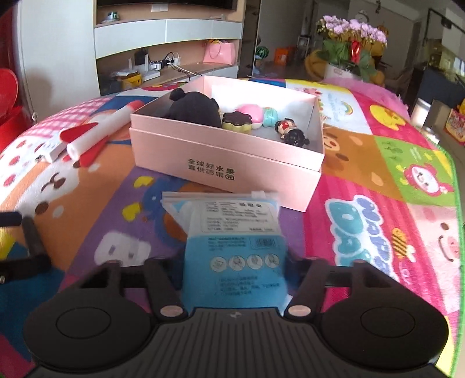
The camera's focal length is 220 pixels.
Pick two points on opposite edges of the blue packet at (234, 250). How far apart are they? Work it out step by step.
True span: about 5.3 cm
Opposite edges: (185, 251), (286, 250)
Span in the image = sqrt((286 - 185)^2 + (251 - 250)^2) = 101 px
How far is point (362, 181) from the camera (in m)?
0.27
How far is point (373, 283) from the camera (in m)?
0.07
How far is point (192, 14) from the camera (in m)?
1.35
